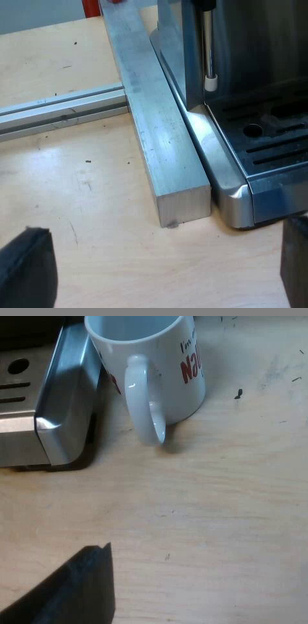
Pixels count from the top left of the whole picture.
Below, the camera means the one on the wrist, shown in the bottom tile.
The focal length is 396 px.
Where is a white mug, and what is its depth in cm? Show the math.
Location: (165, 370)
Opposite edges: (113, 380), (201, 362)
Apparent span = sqrt((201 - 113)^2 + (380 - 362)^2) = 90 px
Physical span: about 7.5 cm
Depth = focal length * physical span / apparent span = 396 * 7.5 / 90 = 33.0 cm
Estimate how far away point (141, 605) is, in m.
0.276
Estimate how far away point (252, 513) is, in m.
0.302
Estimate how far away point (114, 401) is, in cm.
38.4
